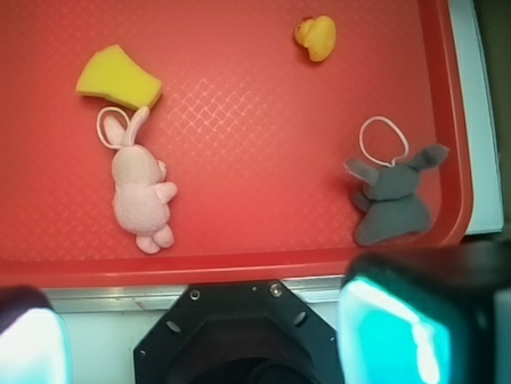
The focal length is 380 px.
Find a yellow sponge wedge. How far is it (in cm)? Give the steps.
Pixel: (120, 78)
Edge pixels: (85, 66), (160, 87)
Apparent span = √((160 − 85)² + (87 − 66)²) = 78 px
Physical span ≈ 5.9 cm
Distance from the camera = focal length × physical span ÷ apparent span = 380 × 5.9 ÷ 78 = 28.7 cm
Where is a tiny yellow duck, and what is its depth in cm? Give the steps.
Pixel: (317, 37)
Edge pixels: (306, 19), (330, 52)
Apparent span = √((330 − 306)² + (52 − 19)²) = 41 px
Physical span ≈ 3.2 cm
Distance from the camera = focal length × physical span ÷ apparent span = 380 × 3.2 ÷ 41 = 29.7 cm
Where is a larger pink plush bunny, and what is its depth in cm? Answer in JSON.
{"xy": [138, 186], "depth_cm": 26.9}
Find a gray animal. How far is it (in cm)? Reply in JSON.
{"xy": [391, 197], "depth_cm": 26.4}
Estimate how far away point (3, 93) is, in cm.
29.8
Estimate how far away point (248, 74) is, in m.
0.303
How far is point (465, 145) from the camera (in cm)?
28.5
